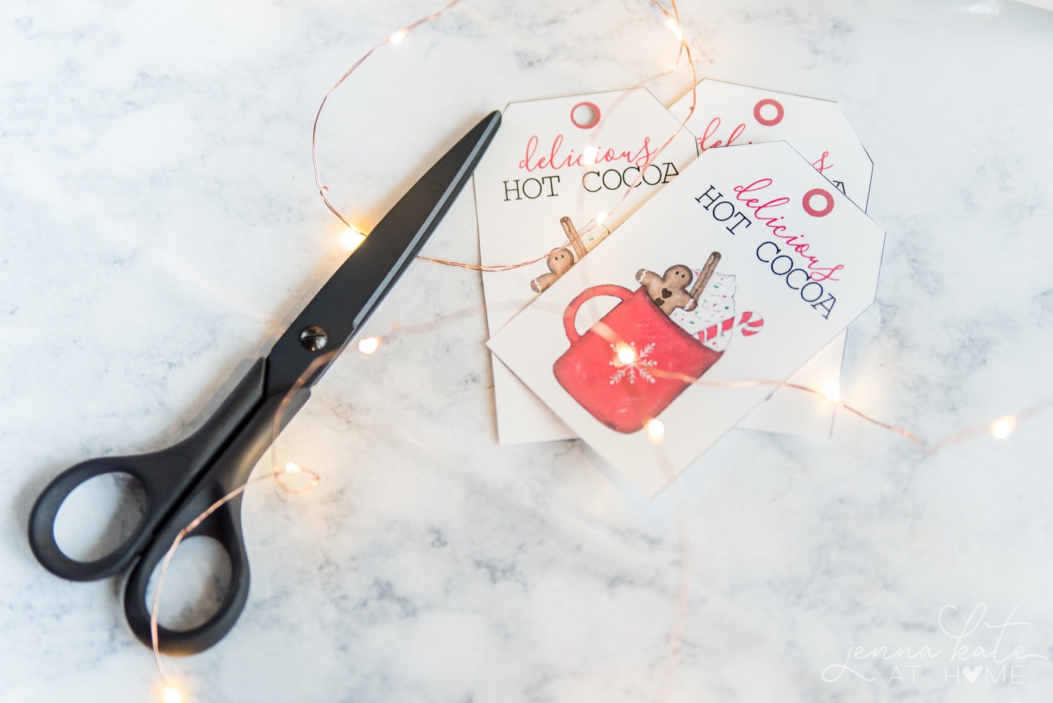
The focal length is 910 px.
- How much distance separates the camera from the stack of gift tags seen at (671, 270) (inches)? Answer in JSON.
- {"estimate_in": 12.2}
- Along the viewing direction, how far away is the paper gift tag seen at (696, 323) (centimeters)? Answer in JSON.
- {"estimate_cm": 30.6}
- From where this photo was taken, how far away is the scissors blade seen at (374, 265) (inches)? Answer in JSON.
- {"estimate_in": 11.3}
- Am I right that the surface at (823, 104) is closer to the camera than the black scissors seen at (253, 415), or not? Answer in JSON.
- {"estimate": false}
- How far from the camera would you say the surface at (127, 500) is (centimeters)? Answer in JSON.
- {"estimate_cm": 28.7}
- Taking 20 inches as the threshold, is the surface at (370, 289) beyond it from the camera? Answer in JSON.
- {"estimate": false}
